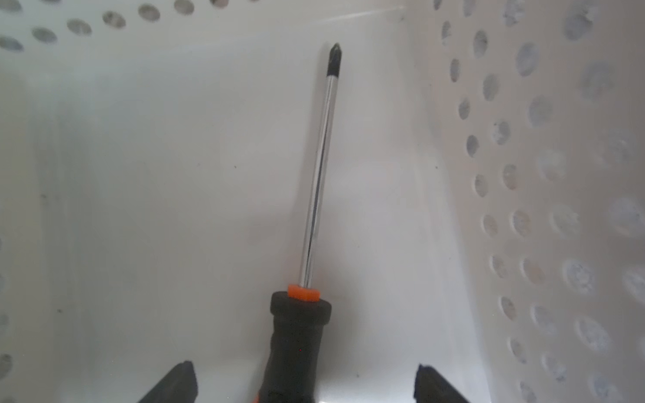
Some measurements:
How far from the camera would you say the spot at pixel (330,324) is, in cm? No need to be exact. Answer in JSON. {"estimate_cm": 13}
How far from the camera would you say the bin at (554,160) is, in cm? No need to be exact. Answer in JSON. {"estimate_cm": 9}
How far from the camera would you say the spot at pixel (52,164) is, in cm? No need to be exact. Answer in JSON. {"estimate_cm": 12}
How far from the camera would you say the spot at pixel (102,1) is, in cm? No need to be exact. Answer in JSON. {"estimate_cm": 11}
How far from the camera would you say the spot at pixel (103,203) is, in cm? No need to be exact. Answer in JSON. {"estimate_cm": 13}
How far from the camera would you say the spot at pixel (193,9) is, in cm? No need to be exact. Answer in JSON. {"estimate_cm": 12}
